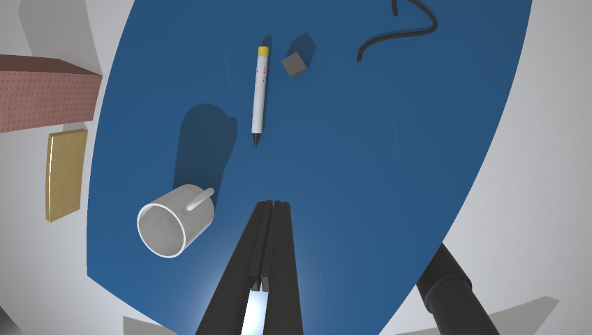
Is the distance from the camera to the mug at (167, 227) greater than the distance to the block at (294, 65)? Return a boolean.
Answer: True
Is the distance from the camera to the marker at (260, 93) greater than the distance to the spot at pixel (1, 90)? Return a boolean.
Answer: False
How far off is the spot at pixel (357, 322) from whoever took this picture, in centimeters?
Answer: 44.4 centimeters
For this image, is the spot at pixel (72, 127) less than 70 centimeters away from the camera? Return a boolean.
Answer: False
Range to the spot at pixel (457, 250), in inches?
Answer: 50.4 inches
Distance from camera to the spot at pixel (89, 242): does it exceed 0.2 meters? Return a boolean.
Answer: True
